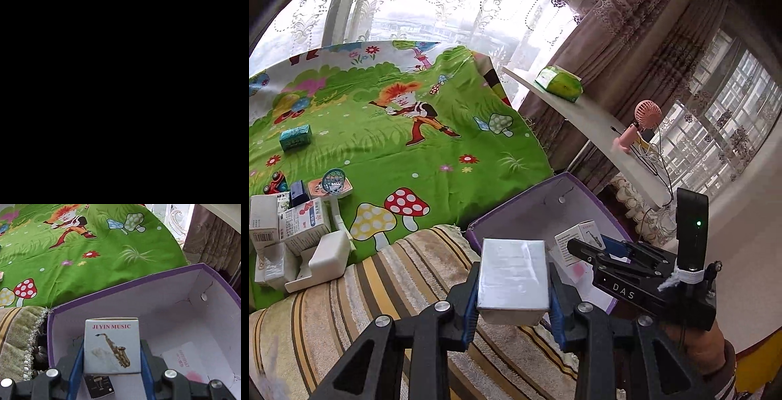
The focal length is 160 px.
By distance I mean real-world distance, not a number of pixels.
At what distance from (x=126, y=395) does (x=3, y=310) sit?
0.243 m

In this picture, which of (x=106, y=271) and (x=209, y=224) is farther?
(x=209, y=224)

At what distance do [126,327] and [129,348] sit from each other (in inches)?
0.61

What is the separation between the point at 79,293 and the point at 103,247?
13.1 cm

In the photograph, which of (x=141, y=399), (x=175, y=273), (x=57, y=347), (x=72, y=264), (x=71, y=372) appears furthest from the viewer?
(x=72, y=264)

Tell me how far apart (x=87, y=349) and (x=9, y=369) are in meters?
0.099

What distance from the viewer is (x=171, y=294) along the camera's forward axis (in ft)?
1.047

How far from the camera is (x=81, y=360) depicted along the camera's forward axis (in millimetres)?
96

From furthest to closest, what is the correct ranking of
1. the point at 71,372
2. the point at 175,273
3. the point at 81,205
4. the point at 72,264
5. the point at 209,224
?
the point at 209,224 → the point at 81,205 → the point at 72,264 → the point at 175,273 → the point at 71,372

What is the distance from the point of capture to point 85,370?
0.324ft

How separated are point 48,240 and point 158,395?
42.3 cm

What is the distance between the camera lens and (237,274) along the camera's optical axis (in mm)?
591

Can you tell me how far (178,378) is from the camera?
72mm

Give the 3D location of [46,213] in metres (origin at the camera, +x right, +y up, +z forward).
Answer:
(-0.268, 0.326, 0.472)

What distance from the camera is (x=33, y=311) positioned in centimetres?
21.2

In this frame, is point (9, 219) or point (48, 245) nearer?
point (48, 245)

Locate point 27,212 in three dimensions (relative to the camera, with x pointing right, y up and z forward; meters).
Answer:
(-0.369, 0.361, 0.484)

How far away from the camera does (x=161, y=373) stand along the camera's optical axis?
8.1 centimetres

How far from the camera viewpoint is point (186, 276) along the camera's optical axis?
287 mm

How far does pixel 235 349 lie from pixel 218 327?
6.3cm

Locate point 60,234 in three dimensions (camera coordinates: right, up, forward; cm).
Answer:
(-15.8, 18.1, 37.9)

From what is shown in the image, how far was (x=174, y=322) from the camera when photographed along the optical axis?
0.329m

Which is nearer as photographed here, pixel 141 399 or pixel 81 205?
pixel 141 399
